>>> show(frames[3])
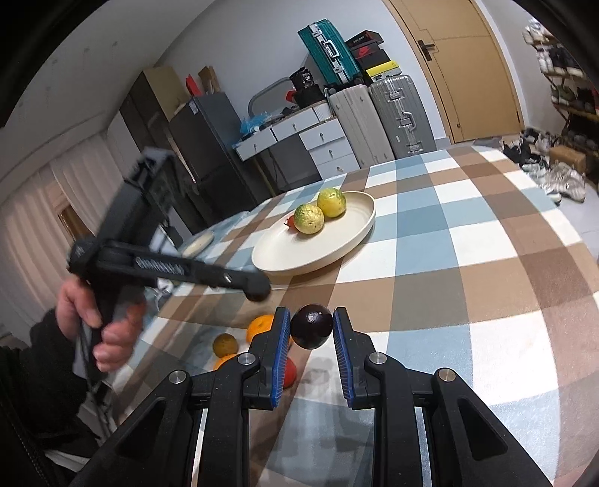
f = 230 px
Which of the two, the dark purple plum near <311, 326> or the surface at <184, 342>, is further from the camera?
My answer is the surface at <184, 342>.

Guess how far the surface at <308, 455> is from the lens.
About 11.2 centimetres from the camera.

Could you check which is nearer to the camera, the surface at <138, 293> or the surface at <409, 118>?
The surface at <138, 293>, I think.

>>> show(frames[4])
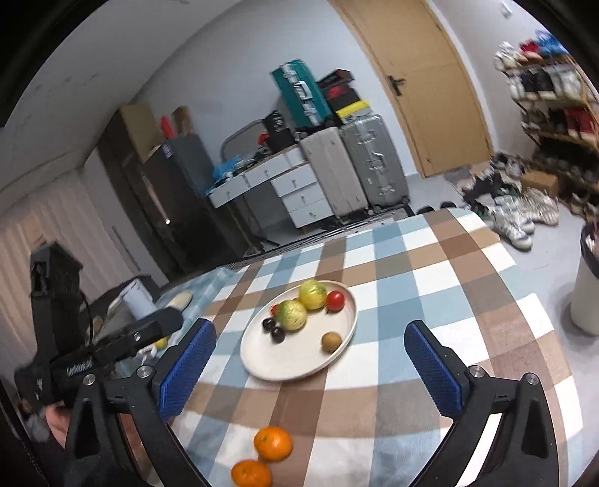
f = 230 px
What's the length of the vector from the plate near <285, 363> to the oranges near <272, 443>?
The distance is about 13.5 centimetres.

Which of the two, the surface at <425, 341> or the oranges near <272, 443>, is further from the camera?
The oranges near <272, 443>, by depth.

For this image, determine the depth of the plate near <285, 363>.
Its depth is about 30.6 centimetres.

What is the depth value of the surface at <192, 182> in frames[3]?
Somewhere near 231.0 centimetres.

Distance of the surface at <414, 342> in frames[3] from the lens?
Maybe 15.0 centimetres.

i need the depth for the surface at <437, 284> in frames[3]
About 18.0 centimetres from the camera.

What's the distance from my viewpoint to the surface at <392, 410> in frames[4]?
The surface at <392, 410> in frames[4] sits about 18.7 centimetres away.

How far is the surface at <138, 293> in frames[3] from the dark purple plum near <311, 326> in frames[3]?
15.3 centimetres or so.

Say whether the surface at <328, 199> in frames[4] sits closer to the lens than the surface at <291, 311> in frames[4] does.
No

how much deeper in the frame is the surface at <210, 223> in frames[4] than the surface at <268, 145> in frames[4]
32.4 centimetres farther.

